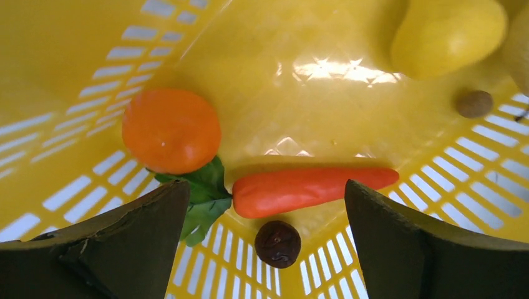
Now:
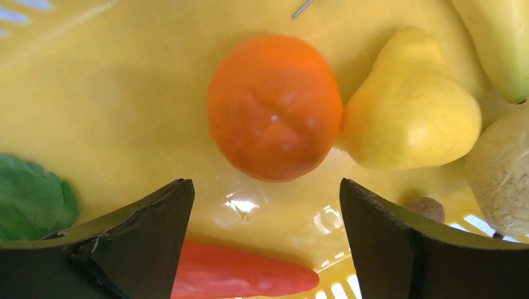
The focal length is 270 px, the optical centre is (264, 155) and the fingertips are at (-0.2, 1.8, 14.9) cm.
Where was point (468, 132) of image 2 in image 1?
[495, 29]
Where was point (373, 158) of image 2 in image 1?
[424, 70]
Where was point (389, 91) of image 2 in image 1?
[429, 19]
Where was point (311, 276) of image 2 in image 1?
[393, 173]
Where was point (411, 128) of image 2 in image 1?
[451, 40]
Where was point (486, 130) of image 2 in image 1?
[514, 20]
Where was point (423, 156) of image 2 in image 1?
[464, 57]
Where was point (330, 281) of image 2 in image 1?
[408, 174]
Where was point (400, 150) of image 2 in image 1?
[445, 58]
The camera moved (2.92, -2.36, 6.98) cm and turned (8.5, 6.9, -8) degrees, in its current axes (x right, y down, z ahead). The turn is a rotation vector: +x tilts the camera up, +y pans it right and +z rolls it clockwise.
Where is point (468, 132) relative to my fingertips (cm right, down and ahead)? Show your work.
In image 1: (495, 29)
Lens distortion: too large to triangulate
Depth by eye ≈ 13.3 cm
Right of the camera ≈ 10.3 cm
Down from the camera ≈ -1.2 cm
Offset = (right, down, depth) - fingertips = (10.3, -1.2, 13.3) - (-0.2, 1.8, 14.9) = (10.5, -3.0, -1.6) cm
Between the fingers? no
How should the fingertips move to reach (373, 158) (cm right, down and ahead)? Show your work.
In image 1: (424, 70)
Lens distortion: too large to triangulate
Depth by eye ≈ 15.0 cm
Right of the camera = (x - centre x) · depth / focal length = (373 - 264) · 15.0 / 270 = 6.1 cm
Down from the camera = (y - centre y) · depth / focal length = (158 - 155) · 15.0 / 270 = 0.2 cm
Offset = (right, down, depth) - fingertips = (6.1, 0.2, 15.0) - (-0.2, 1.8, 14.9) = (6.3, -1.6, 0.1) cm
Between the fingers? no
